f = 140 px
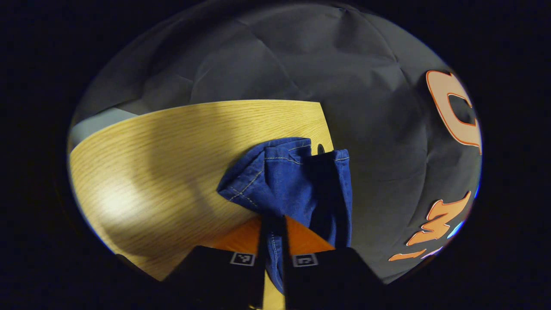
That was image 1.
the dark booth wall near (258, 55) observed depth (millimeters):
352
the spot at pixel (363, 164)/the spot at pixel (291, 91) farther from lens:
spot at pixel (291, 91)
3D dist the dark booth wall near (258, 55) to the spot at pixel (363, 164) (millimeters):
558
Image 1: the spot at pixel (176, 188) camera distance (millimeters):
77
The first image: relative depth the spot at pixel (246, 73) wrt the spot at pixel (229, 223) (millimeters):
311
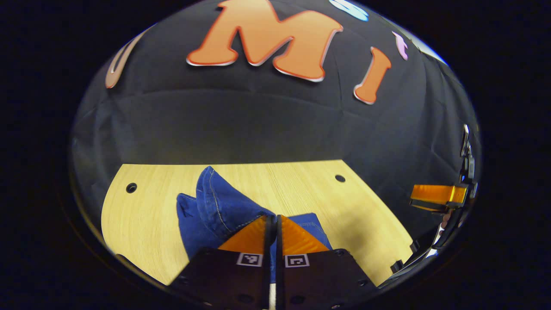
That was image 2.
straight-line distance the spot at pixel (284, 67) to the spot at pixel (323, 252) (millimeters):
405
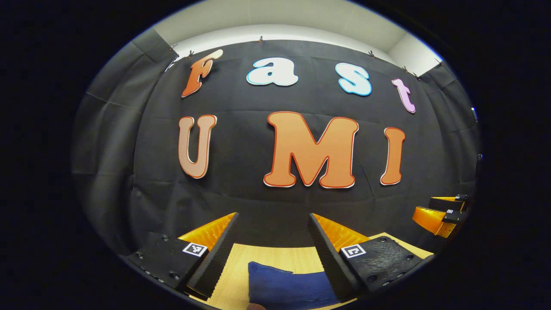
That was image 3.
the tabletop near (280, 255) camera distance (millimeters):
513
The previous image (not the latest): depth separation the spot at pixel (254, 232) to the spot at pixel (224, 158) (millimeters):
398
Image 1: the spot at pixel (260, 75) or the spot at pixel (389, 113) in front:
spot at pixel (389, 113)
